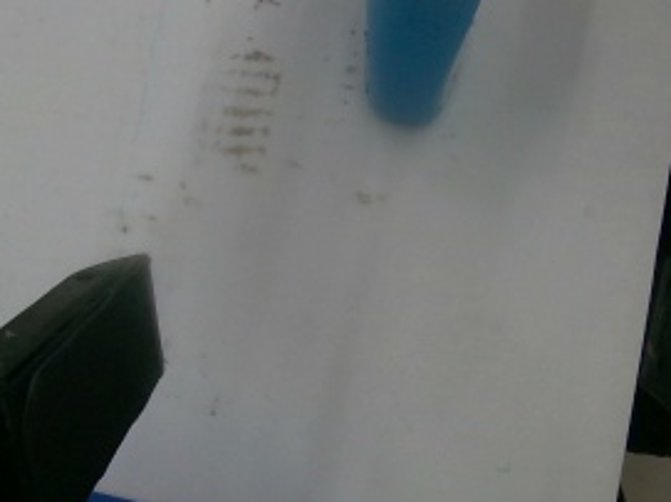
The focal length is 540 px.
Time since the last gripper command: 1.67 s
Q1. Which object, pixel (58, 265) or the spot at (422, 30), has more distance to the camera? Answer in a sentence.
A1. Measured from the camera, the farther of pixel (58, 265) and the spot at (422, 30) is pixel (58, 265).

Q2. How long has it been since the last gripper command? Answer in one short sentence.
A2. It has been 1.67 s since the last gripper command.

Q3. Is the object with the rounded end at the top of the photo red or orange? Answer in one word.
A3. Neither

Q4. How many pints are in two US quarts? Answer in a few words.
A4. Four US pints

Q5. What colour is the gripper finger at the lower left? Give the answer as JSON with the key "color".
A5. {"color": "black"}

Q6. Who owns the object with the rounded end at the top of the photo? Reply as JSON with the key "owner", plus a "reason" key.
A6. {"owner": null, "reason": "The photo can't show who owns it, so I can't tell."}

